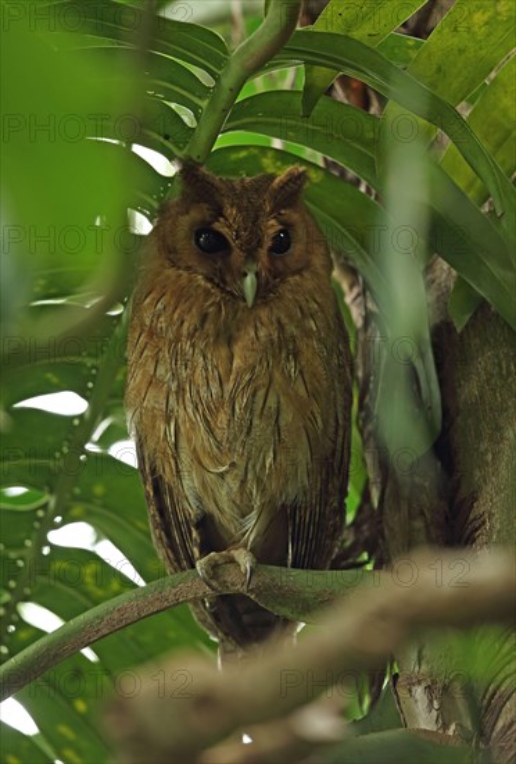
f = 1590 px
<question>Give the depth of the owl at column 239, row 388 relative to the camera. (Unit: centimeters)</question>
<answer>~96.4 cm.</answer>
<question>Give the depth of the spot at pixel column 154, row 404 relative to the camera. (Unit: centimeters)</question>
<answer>~97.2 cm.</answer>
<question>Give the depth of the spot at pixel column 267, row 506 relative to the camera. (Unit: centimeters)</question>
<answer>~98.5 cm.</answer>
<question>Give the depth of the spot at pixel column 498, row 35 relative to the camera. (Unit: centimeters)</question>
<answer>~83.7 cm.</answer>
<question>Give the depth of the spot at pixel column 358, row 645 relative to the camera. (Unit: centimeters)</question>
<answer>~45.1 cm.</answer>
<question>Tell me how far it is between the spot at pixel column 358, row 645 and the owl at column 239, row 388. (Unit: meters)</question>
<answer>~0.520 m.</answer>
